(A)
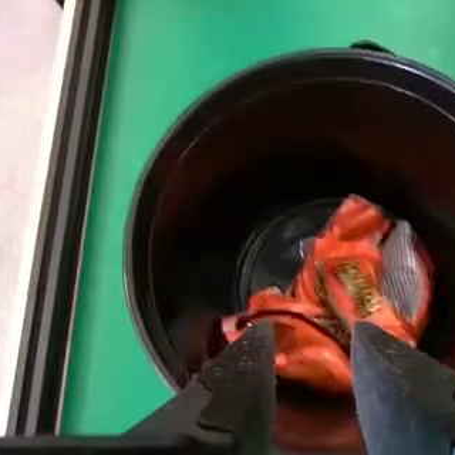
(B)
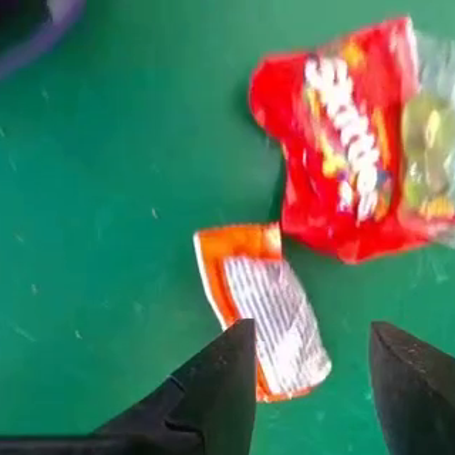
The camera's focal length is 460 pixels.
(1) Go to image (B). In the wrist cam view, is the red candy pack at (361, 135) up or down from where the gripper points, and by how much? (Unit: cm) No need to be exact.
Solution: up by 4
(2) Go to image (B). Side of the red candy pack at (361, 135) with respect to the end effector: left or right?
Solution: right
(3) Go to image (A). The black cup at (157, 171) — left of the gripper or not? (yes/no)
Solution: Yes.
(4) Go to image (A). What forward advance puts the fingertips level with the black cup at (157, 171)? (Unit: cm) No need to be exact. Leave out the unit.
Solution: 8
